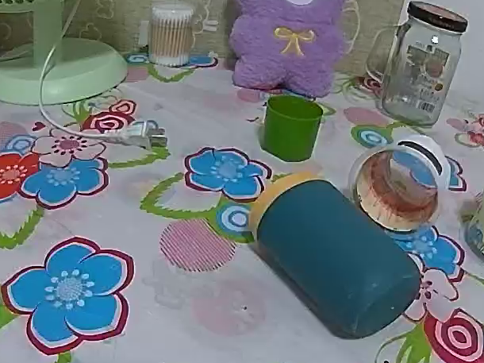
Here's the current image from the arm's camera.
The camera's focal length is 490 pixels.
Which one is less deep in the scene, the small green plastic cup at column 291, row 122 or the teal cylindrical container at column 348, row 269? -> The teal cylindrical container
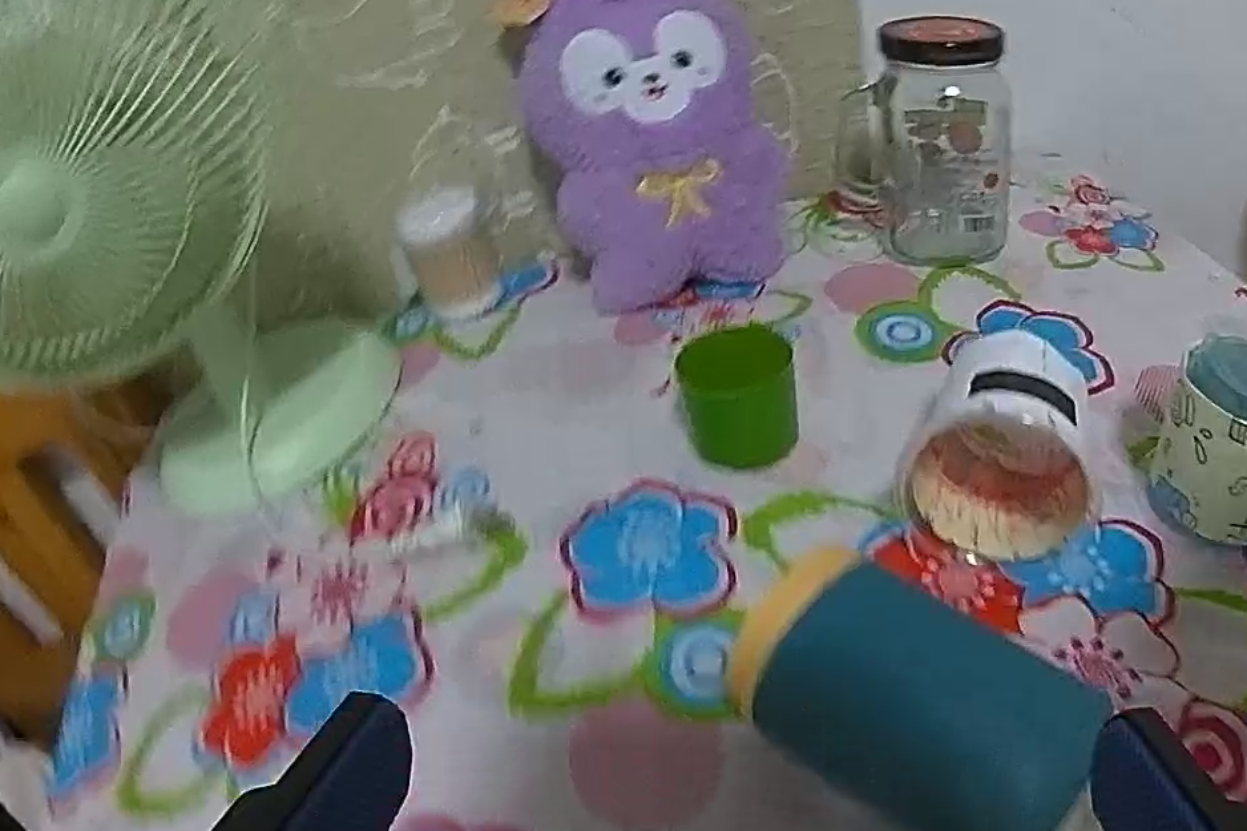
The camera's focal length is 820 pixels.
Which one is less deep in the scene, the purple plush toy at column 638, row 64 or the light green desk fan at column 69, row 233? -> The light green desk fan
